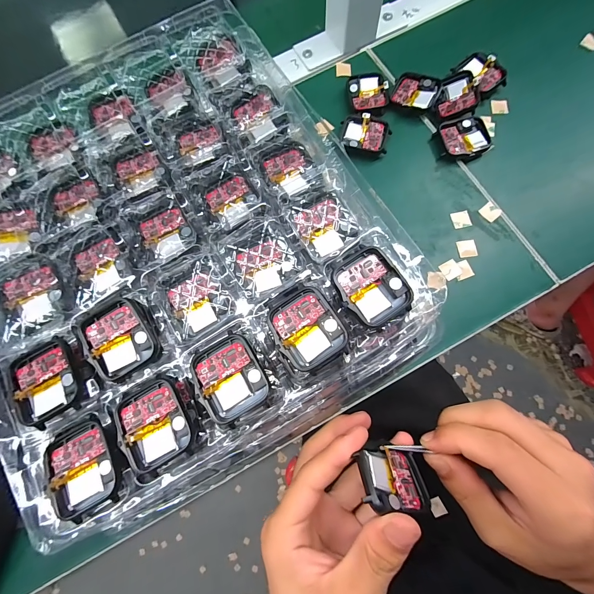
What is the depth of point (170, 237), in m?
0.20
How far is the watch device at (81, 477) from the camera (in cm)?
16.5
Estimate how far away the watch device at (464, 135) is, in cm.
27.4
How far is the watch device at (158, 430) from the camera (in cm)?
16.8
